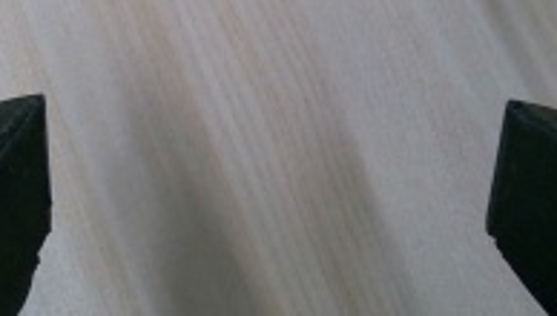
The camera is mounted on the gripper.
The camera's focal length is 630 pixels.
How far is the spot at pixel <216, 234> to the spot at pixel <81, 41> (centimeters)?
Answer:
I get 5.2 cm.
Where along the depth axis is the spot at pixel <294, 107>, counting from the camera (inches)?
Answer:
Roughly 5.5 in.
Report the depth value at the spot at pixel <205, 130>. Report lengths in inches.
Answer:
It's roughly 5.4 in from the lens.
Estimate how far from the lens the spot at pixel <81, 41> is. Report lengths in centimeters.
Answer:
Somewhere near 13.4 cm.
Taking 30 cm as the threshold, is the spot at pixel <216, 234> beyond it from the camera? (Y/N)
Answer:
N
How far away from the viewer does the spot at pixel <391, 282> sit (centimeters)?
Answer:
The spot at pixel <391, 282> sits about 14.2 cm away.
